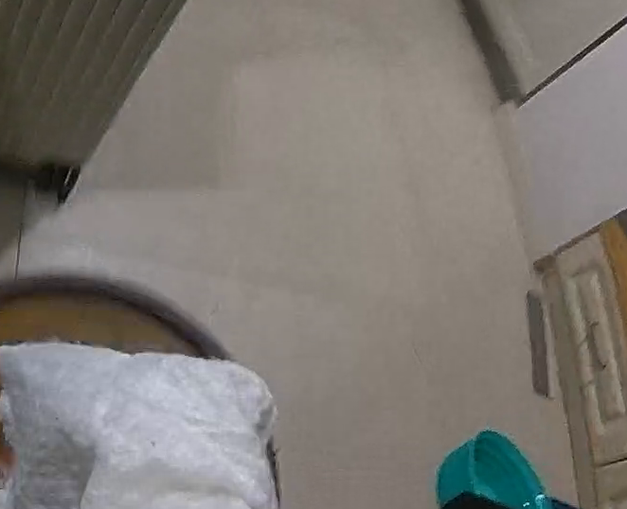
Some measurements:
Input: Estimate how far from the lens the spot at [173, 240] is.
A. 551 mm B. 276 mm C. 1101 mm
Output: C. 1101 mm
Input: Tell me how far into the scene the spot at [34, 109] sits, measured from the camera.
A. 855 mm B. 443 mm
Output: A. 855 mm
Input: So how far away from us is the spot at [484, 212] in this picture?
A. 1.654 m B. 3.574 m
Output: A. 1.654 m
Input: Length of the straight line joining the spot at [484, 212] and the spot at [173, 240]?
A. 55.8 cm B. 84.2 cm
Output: B. 84.2 cm
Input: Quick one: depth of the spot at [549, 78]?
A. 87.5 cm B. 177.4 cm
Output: B. 177.4 cm
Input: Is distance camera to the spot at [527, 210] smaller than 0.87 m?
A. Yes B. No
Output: B. No
